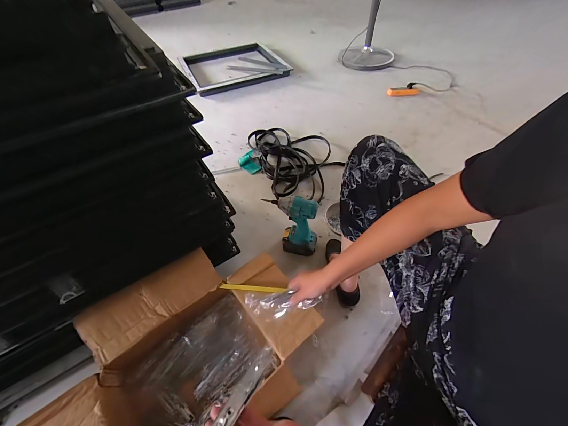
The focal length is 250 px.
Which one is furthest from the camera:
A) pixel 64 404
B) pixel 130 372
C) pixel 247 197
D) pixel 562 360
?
pixel 247 197

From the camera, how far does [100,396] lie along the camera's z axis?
56.8 cm

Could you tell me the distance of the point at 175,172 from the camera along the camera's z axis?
512 mm

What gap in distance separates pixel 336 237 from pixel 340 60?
1767 millimetres

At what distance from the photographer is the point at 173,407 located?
2.062 ft

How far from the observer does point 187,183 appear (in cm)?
54.1

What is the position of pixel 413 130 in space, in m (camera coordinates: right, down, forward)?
(0.743, -0.475, 1.413)

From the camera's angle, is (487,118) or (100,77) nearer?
(100,77)

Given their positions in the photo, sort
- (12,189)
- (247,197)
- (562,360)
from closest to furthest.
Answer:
1. (562,360)
2. (12,189)
3. (247,197)

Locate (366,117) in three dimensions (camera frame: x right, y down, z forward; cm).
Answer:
(51.4, -59.4, 153.4)

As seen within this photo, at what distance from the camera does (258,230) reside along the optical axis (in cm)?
102.6

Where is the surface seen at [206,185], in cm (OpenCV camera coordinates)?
(-18.0, -6.3, 57.0)

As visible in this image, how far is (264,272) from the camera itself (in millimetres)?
723

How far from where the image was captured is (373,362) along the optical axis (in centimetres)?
67.6

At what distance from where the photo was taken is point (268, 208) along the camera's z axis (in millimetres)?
1115

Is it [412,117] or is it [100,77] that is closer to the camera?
[100,77]

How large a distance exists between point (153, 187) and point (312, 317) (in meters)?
0.50

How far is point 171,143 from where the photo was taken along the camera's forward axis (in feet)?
1.55

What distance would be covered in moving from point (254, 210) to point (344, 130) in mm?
759

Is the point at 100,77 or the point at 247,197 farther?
the point at 247,197

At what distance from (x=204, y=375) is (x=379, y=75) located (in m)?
2.04

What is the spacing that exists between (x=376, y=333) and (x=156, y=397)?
0.64m

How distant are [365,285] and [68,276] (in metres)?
0.82
